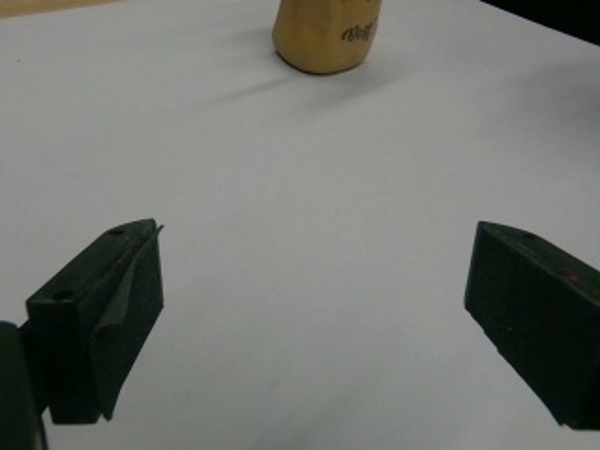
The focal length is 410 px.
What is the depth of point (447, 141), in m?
0.288
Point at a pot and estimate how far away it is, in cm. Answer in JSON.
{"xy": [327, 34], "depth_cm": 30.2}
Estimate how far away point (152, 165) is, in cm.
23.0
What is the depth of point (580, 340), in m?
0.068
